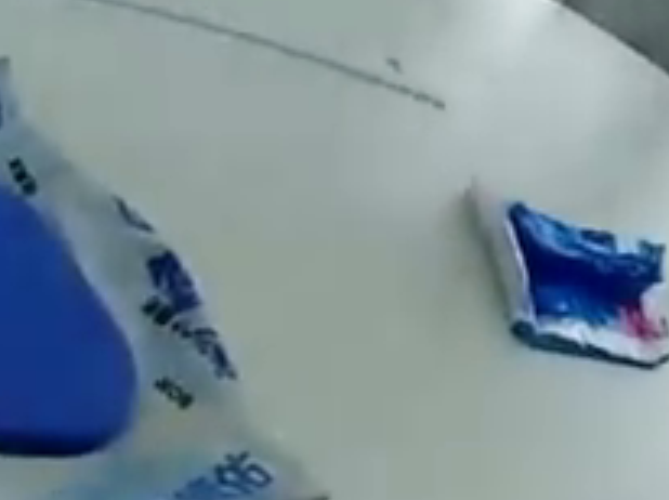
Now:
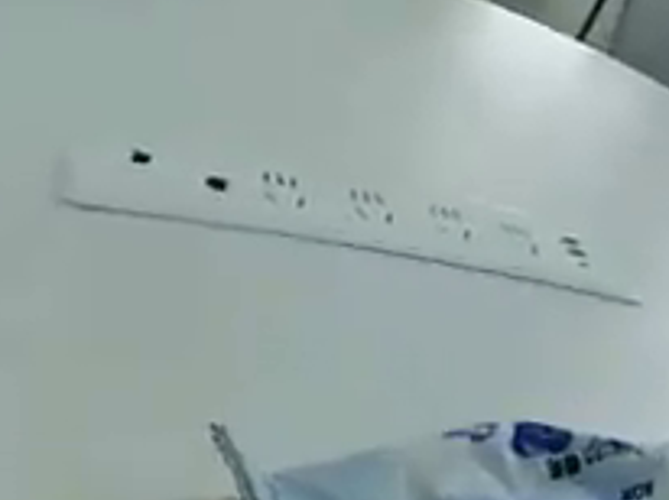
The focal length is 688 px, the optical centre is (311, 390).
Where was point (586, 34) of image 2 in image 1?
[573, 0]
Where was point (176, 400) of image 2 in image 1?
[64, 61]
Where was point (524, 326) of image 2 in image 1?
[326, 84]
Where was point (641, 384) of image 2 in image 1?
[421, 138]
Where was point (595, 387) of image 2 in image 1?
[373, 124]
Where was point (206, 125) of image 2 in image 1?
out of view
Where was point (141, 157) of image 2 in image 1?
out of view
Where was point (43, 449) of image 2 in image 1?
out of view
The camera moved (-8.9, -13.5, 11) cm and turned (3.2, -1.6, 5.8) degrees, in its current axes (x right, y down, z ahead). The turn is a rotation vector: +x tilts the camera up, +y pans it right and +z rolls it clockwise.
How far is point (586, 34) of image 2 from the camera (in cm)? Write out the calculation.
Same point in image 1: (573, 0)
Lens distortion: too large to triangulate
Depth by eye ≈ 262.7 cm
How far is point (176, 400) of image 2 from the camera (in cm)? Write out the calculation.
Same point in image 1: (64, 61)
Lens distortion: too large to triangulate
Depth by eye ≈ 19.5 cm
